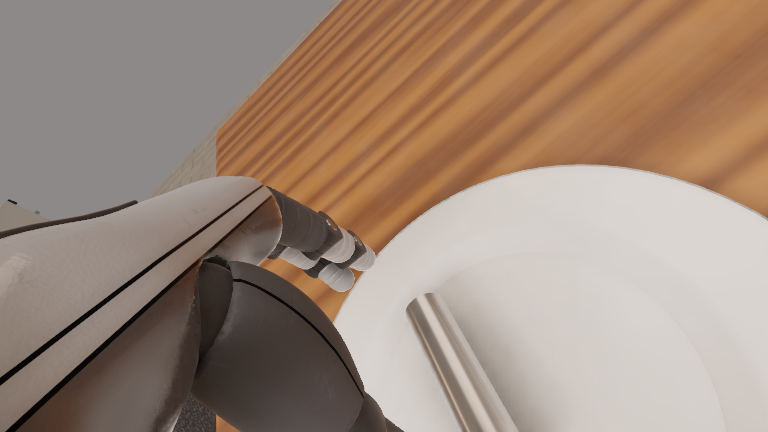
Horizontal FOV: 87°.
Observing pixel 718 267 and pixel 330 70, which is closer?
pixel 718 267

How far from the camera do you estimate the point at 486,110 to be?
0.34m

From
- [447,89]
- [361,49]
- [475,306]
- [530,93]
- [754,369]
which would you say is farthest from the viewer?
[361,49]

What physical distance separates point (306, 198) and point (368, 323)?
0.687ft

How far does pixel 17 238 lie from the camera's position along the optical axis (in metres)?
0.06

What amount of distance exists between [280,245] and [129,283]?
0.386ft

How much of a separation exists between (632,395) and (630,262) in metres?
0.06

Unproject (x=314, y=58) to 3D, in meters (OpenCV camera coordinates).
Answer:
(-0.117, -0.266, 0.682)

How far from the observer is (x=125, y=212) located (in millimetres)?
84

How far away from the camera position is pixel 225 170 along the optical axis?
667 mm

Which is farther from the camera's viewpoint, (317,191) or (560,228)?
(317,191)

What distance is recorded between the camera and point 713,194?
188 millimetres

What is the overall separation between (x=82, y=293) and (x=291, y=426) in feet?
0.15

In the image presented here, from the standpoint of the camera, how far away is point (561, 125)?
283 millimetres

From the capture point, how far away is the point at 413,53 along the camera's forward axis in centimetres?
47.3

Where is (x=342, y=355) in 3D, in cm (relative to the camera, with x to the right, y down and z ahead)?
(-0.9, 3.2, 9.2)

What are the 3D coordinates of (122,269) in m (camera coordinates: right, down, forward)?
(-0.041, 0.008, 0.064)

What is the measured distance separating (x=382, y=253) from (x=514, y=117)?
14.8cm

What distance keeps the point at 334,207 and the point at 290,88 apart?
356 mm

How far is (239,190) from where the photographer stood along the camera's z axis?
11.4 centimetres

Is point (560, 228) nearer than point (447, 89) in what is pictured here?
Yes

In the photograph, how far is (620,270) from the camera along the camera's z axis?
204mm

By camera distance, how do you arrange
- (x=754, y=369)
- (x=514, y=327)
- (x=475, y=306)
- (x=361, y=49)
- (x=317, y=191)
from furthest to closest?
(x=361, y=49), (x=317, y=191), (x=475, y=306), (x=514, y=327), (x=754, y=369)
